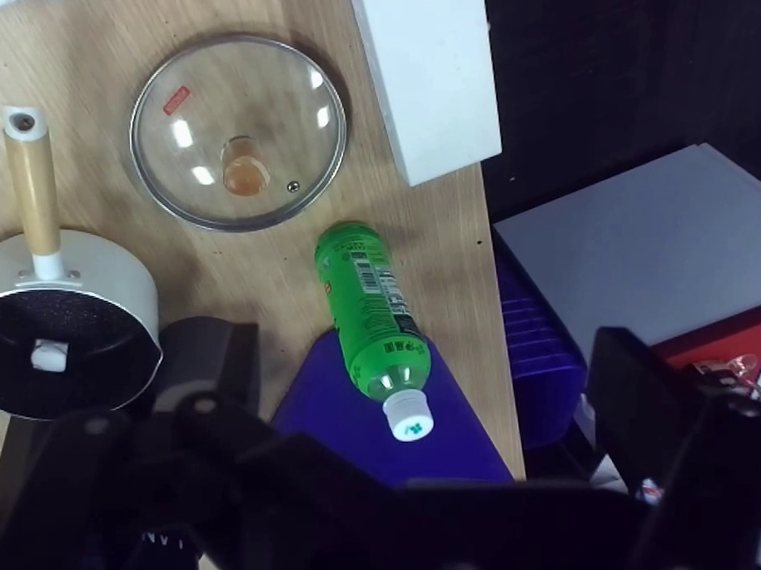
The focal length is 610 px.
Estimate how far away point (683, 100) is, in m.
1.462
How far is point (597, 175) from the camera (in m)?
1.557
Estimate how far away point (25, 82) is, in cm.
43.0
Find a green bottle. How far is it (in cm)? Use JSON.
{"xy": [384, 346], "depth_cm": 45.1}
